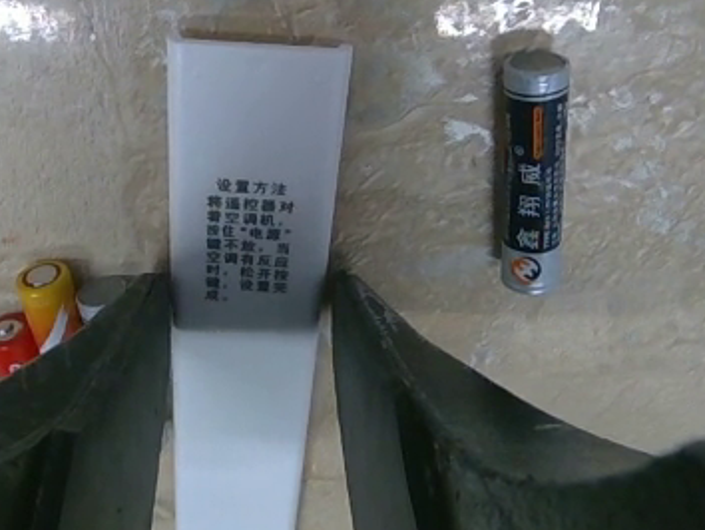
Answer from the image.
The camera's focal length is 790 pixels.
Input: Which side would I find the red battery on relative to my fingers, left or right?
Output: Left
